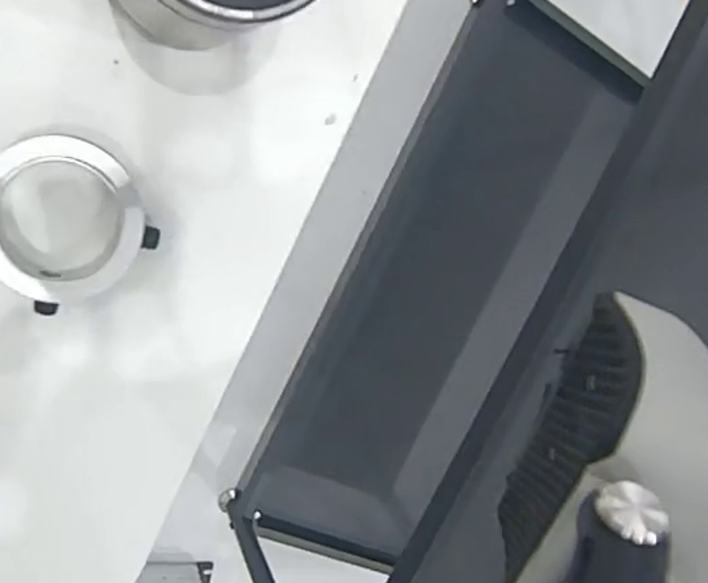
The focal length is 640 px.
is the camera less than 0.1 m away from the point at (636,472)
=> yep
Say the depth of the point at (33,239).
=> about 0.186 m
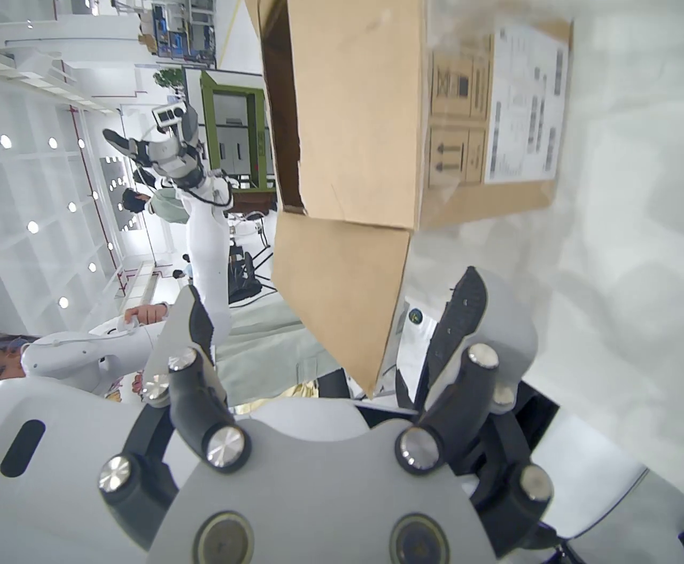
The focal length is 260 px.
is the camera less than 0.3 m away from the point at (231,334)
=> nope
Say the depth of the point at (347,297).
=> about 0.220 m
